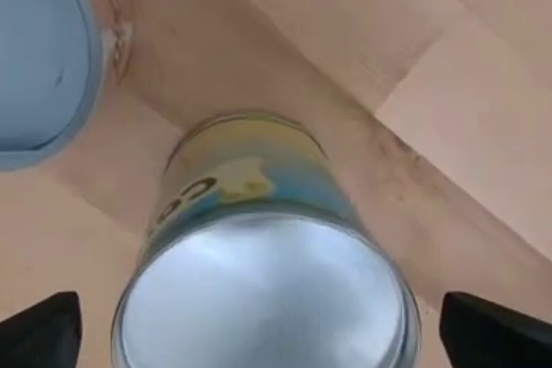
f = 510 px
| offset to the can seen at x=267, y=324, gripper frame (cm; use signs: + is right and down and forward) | [-0.1, 0.1, -0.4] |
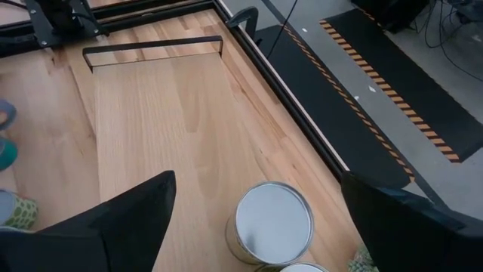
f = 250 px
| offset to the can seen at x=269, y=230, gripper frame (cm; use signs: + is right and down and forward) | [1.4, 8.8, 6.8] |
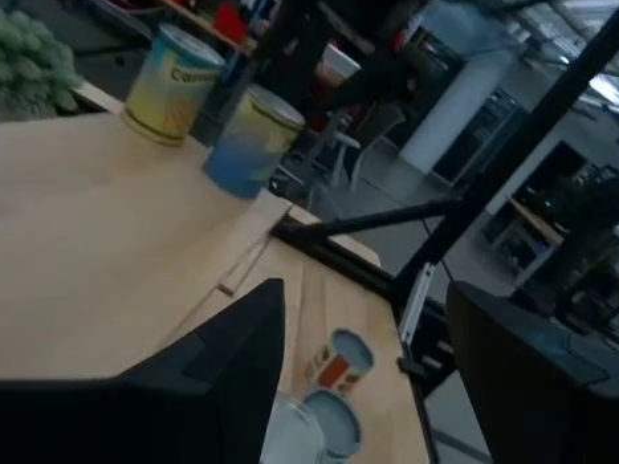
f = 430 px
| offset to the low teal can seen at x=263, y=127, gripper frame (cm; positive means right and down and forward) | [-8.0, -0.7, 32.2] |
